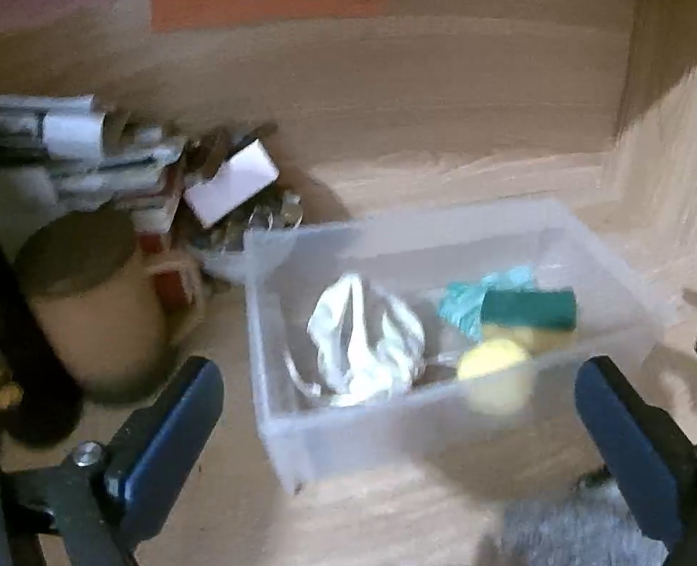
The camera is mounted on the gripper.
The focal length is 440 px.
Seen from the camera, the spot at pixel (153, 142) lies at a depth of 30.2 cm.
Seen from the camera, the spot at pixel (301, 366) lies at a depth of 30.6 cm.
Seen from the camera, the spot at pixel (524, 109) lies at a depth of 42.7 cm.
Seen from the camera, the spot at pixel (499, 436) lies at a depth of 25.5 cm.
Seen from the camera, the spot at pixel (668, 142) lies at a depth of 38.7 cm.
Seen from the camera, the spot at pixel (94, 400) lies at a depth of 27.2 cm.
